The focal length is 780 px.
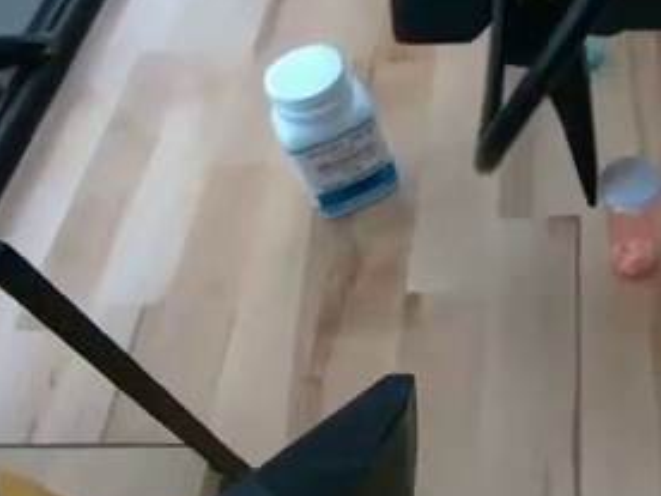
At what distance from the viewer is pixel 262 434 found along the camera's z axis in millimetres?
365

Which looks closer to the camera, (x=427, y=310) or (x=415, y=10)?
(x=415, y=10)

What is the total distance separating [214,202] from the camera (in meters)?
0.461

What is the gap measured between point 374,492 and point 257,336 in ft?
1.054

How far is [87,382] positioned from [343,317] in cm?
13.4

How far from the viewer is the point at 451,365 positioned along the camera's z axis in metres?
0.352

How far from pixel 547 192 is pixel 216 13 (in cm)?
29.3

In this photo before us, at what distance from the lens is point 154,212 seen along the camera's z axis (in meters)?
0.472

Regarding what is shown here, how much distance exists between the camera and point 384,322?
1.238 ft

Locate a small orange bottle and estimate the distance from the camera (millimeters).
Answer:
(633, 219), 313 millimeters

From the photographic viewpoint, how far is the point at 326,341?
38.2cm

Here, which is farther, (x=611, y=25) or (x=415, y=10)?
(x=415, y=10)

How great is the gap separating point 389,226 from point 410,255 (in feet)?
0.079

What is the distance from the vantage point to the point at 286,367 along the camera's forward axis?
381 millimetres

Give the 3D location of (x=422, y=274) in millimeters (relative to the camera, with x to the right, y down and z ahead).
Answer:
(47, 13, 387)

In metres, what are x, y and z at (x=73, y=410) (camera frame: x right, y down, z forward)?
(-0.123, 0.080, 0.407)

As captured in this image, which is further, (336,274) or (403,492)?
(336,274)

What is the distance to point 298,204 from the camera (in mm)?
440
